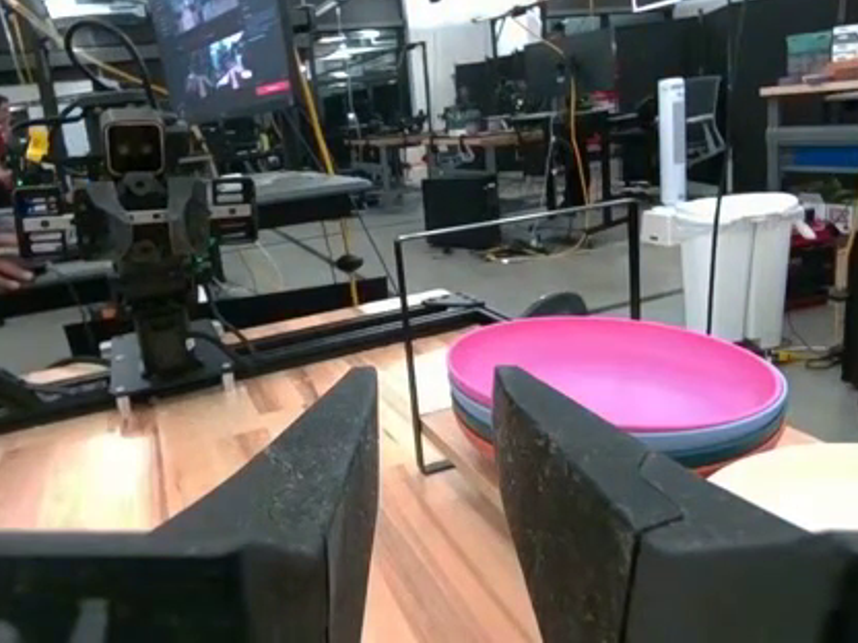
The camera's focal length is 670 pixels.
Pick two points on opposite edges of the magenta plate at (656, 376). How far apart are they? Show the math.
Physical span: about 19.9 cm
Opposite edges: (454, 345), (777, 399)
Span in the image = sqrt((777 - 454)^2 + (399 - 345)^2) = 327 px
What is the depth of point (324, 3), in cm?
516.1
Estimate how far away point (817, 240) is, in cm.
271.0
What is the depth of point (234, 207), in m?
0.566
